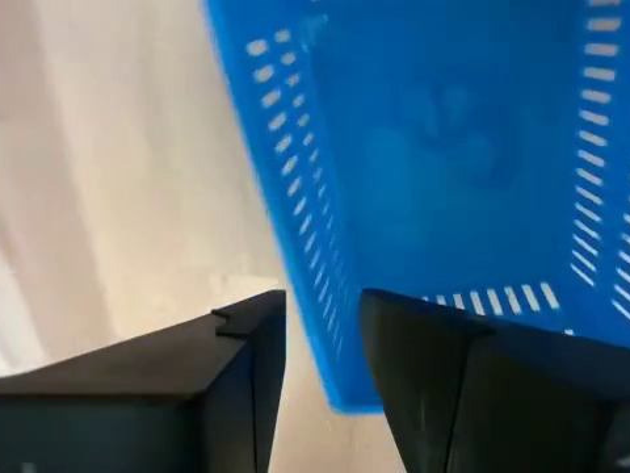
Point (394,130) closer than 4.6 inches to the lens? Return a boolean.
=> false
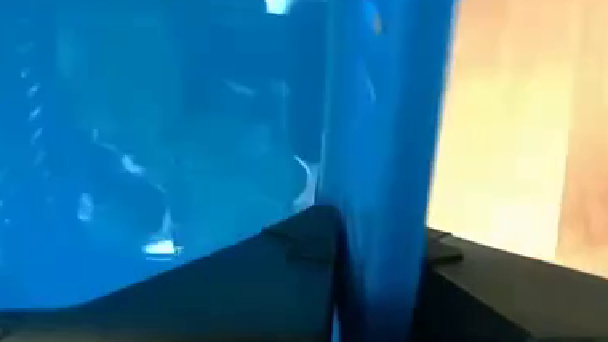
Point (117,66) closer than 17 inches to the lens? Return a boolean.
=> true
